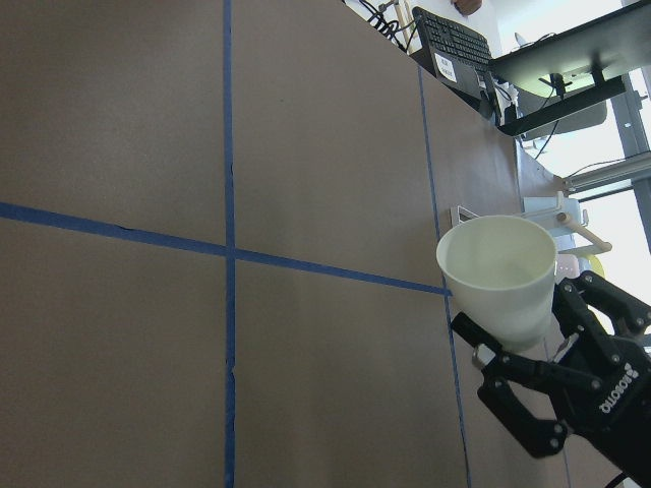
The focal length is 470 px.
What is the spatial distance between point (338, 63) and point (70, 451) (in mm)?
529

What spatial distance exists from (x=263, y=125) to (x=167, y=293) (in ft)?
0.699

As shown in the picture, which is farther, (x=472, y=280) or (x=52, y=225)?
(x=472, y=280)

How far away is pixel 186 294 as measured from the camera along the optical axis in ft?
1.257

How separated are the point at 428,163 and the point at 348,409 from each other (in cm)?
42.9

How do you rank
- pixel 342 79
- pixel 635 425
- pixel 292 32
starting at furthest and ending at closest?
pixel 342 79 > pixel 292 32 > pixel 635 425

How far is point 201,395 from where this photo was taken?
37.2 centimetres

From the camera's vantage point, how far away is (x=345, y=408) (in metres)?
0.491

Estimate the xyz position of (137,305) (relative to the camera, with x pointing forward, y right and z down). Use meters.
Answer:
(0.350, -0.139, 0.044)

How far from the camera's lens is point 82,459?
0.986 feet

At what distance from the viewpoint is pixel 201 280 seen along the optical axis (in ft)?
1.301

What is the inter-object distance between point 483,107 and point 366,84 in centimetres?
64.7

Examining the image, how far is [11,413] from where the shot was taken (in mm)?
278

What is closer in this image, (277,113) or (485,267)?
(485,267)

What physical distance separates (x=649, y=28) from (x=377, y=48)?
62.3 cm

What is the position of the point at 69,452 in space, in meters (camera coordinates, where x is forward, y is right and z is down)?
(0.296, -0.161, 0.130)

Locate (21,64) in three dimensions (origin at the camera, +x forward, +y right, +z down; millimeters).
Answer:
(327, -211, -127)

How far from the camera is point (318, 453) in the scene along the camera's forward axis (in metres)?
0.449

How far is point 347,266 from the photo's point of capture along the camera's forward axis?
547mm

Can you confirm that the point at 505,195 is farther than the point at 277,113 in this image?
Yes

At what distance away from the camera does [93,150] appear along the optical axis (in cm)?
35.2

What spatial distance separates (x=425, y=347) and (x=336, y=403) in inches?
7.72

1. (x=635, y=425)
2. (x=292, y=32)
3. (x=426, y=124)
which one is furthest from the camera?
(x=426, y=124)
